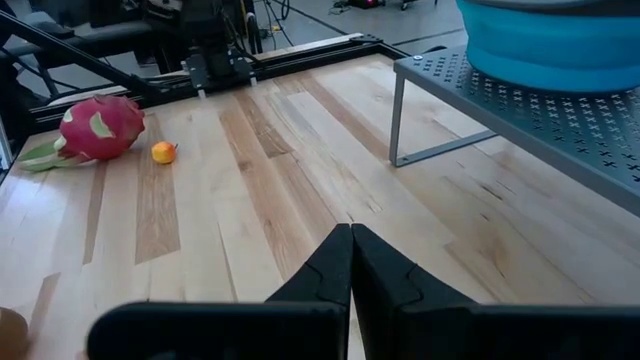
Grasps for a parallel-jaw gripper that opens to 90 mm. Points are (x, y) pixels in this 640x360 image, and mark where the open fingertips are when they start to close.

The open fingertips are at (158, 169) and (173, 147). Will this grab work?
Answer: Yes

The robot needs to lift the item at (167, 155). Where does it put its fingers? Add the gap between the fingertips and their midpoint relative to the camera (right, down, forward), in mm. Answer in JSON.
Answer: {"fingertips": [[148, 164], [184, 151]], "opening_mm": 52, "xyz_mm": [-228, -36, 477]}

